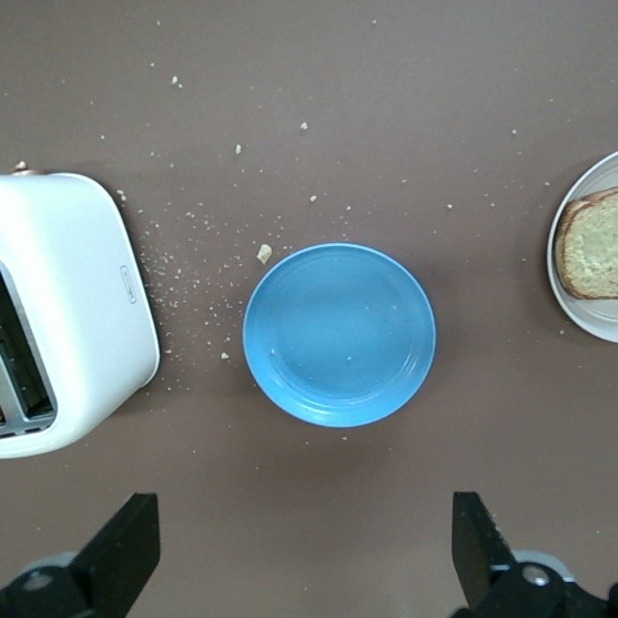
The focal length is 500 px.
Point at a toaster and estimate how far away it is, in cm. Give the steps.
Location: (32, 254)
Opposite edges: (4, 175), (73, 442)
Size in pixels = √((73 − 4)² + (442 − 175)²) = 276 px
Actual size ≈ 21.3 cm
Distance = focal length × actual size ÷ size in pixels = 500 × 21.3 ÷ 276 = 38.6 cm
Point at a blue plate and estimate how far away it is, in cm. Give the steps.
Location: (339, 322)
Opposite edges: (272, 269), (406, 402)
Size in pixels = √((406 − 272)² + (402 − 269)²) = 189 px
Actual size ≈ 19.8 cm
Distance = focal length × actual size ÷ size in pixels = 500 × 19.8 ÷ 189 = 52.4 cm
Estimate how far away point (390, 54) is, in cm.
46.5
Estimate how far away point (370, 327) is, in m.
0.528
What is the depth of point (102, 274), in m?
0.443
